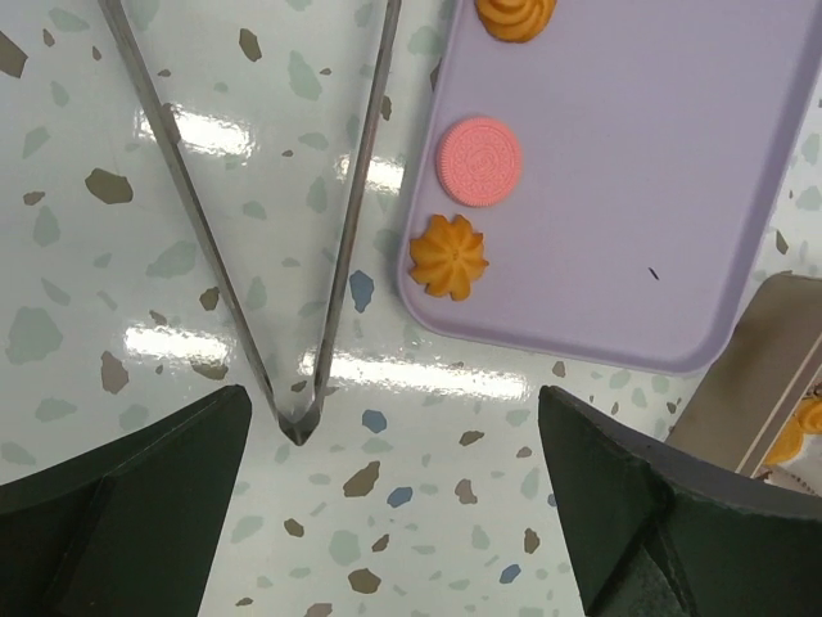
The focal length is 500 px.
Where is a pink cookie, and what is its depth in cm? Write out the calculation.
Location: (480, 153)
Edge pixels: (480, 117), (480, 206)
Size in pixels = 206 − 117 = 89 px
Real size ≈ 4.3 cm
Distance = focal length × real size / size in pixels = 500 × 4.3 / 89 = 24.2 cm
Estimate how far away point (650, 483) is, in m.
0.080
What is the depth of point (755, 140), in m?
0.299
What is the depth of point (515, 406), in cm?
29.8
